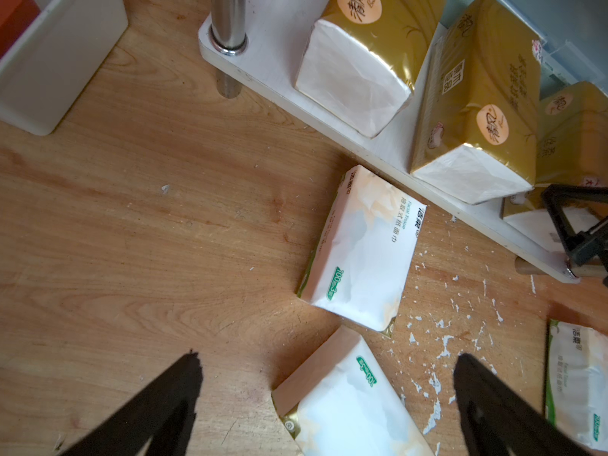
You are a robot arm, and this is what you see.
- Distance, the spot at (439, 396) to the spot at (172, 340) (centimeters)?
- about 29.8 centimetres
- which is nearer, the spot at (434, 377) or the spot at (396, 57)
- the spot at (396, 57)
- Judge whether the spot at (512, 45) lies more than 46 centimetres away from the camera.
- no
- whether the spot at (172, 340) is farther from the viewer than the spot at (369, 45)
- yes
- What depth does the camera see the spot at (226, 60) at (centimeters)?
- about 21.2 centimetres
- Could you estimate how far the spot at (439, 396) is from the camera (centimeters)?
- about 29.7 centimetres
